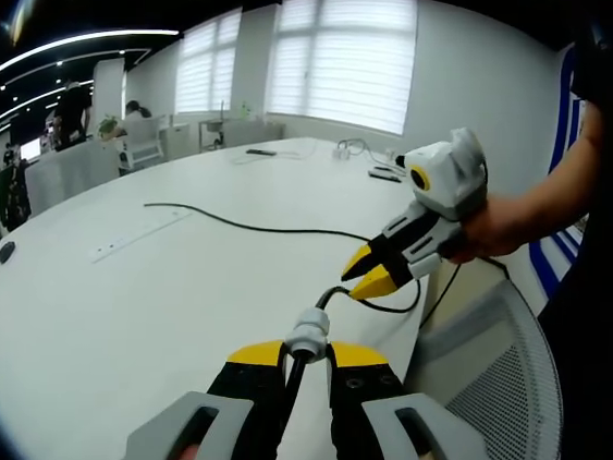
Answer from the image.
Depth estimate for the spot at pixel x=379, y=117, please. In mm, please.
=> 2220 mm
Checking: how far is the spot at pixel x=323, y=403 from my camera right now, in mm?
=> 211 mm
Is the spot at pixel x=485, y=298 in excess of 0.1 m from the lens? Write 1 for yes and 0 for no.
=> 1
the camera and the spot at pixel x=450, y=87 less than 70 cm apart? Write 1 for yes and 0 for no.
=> 0
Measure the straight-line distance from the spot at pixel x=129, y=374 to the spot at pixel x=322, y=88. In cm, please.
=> 291.8 cm
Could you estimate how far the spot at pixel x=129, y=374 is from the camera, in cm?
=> 18.5 cm
